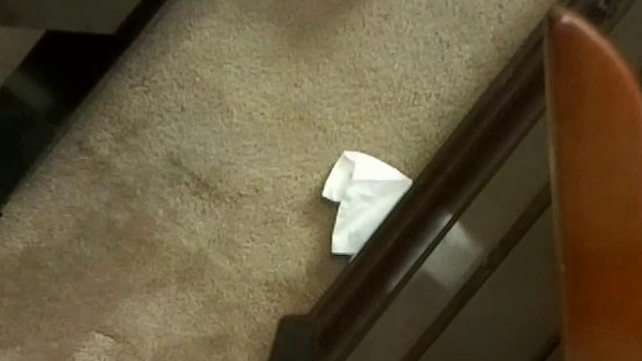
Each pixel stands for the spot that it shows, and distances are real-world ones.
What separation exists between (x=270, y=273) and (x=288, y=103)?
0.227m

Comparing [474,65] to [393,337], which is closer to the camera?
[393,337]

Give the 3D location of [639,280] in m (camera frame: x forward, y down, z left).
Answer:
(0.164, 0.021, -0.069)

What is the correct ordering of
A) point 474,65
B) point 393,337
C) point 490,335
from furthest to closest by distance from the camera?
point 474,65
point 393,337
point 490,335

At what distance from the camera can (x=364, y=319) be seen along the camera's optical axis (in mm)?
801

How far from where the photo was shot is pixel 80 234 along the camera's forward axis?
1.063 metres

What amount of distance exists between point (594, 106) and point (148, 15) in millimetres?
762

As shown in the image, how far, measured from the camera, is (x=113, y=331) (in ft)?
3.545

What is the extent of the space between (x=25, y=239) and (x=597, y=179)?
1012mm

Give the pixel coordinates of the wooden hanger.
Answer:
(606, 280)

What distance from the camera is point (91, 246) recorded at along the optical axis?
106.4 cm

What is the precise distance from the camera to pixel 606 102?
0.160 metres

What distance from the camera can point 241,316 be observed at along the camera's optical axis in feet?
3.490

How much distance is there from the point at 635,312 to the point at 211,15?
2.934 ft

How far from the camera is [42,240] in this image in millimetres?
1067

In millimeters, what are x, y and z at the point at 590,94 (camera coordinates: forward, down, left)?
(161, -18, -56)

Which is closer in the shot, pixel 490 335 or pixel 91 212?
pixel 490 335

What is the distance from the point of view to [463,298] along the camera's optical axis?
516 mm
